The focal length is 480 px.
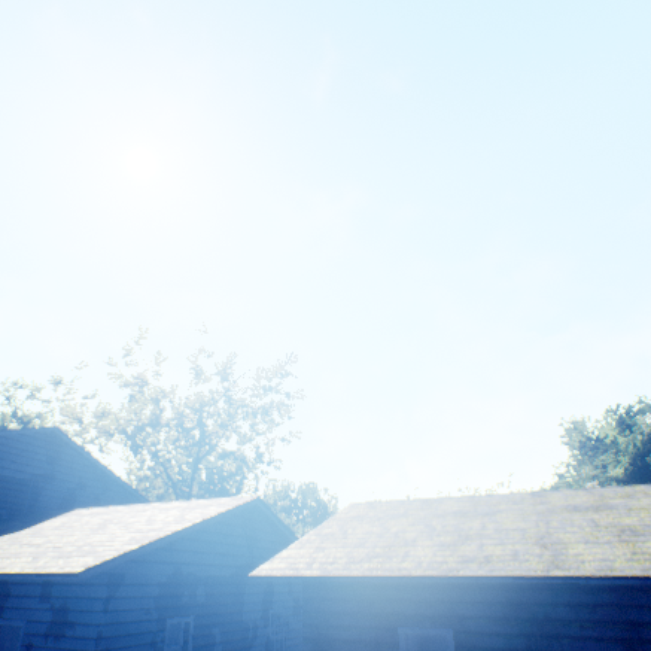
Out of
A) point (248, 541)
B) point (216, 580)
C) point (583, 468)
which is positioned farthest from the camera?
point (583, 468)

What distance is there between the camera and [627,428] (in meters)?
65.2

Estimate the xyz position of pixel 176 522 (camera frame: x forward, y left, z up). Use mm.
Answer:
(11636, 3828, -5046)

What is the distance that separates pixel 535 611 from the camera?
8.45 metres

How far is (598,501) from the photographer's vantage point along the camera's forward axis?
38.8ft

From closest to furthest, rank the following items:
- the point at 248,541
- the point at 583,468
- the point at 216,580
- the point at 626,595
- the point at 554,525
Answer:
the point at 626,595 < the point at 554,525 < the point at 216,580 < the point at 248,541 < the point at 583,468

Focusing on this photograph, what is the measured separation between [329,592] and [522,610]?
12.3 feet

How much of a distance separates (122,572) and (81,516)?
6487 mm

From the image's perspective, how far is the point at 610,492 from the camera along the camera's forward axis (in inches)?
497

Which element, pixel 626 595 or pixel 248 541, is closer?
pixel 626 595

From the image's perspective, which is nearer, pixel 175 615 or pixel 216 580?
pixel 175 615

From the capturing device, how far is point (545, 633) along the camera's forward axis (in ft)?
27.1

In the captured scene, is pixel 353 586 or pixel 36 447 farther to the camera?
pixel 36 447

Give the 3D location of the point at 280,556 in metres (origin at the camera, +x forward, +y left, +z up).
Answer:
(10.37, 1.03, -5.23)

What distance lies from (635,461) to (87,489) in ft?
224

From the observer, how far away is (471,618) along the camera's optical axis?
344 inches

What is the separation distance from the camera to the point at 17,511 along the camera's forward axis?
686 inches

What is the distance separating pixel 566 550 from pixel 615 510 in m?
3.13

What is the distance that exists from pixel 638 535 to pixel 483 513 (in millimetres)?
3695

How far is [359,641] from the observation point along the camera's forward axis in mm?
9233

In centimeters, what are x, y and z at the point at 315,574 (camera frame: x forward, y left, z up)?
(888, 22, -482)

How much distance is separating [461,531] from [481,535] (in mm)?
627

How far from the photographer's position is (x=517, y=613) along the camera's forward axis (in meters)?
8.54
